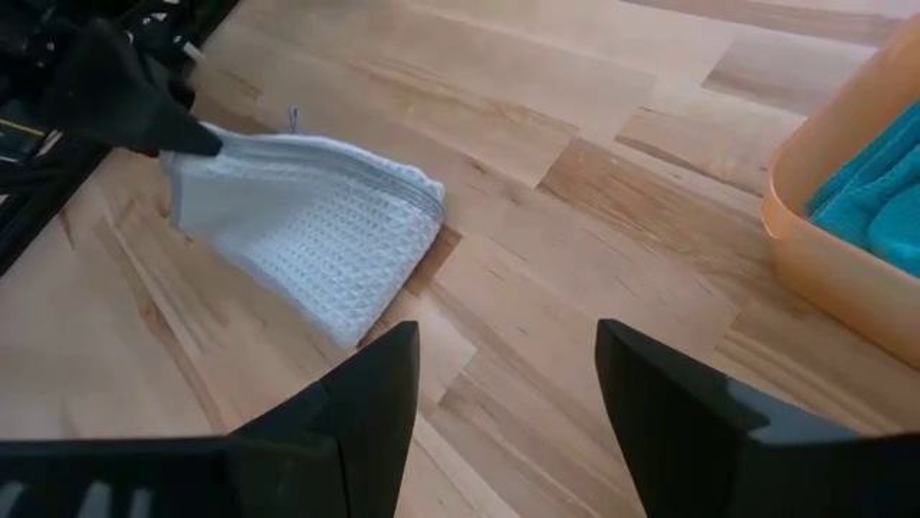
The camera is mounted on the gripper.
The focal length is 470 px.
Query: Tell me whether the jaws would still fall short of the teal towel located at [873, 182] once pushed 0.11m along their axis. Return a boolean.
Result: false
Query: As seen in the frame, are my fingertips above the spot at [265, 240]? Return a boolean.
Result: false
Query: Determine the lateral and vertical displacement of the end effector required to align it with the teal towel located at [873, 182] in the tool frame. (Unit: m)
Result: right by 0.126m, then up by 0.026m
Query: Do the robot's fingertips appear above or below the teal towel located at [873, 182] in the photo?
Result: below
